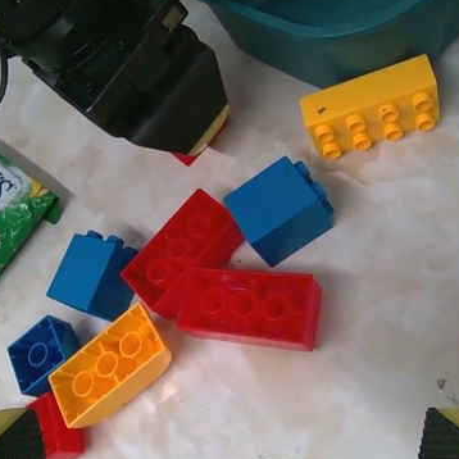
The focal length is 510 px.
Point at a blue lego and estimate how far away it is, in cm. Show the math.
Position in the image: (280, 209)
Edges: (244, 234), (319, 184)
Apparent size = sqrt((319 - 244)^2 + (234 - 184)^2) = 90 px
Actual size ≈ 4.2 cm
Distance = focal length * actual size / apparent size = 510 * 4.2 / 90 = 23.8 cm
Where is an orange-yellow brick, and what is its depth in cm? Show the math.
Position in the image: (126, 357)
Edges: (61, 410), (157, 332)
Apparent size = sqrt((157 - 61)^2 + (410 - 332)^2) = 124 px
Actual size ≈ 6.1 cm
Distance = focal length * actual size / apparent size = 510 * 6.1 / 124 = 25.1 cm
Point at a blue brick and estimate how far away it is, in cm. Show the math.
Position in the image: (49, 341)
Edges: (16, 378), (73, 332)
Apparent size = sqrt((73 - 16)^2 + (378 - 332)^2) = 73 px
Actual size ≈ 3.7 cm
Distance = focal length * actual size / apparent size = 510 * 3.7 / 73 = 25.8 cm
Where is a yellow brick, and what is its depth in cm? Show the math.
Position in the image: (382, 104)
Edges: (309, 133), (436, 88)
Apparent size = sqrt((436 - 309)^2 + (133 - 88)^2) = 135 px
Actual size ≈ 6.2 cm
Distance = focal length * actual size / apparent size = 510 * 6.2 / 135 = 23.4 cm
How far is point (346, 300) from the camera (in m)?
0.239
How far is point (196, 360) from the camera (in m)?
0.258
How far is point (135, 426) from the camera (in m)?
0.257
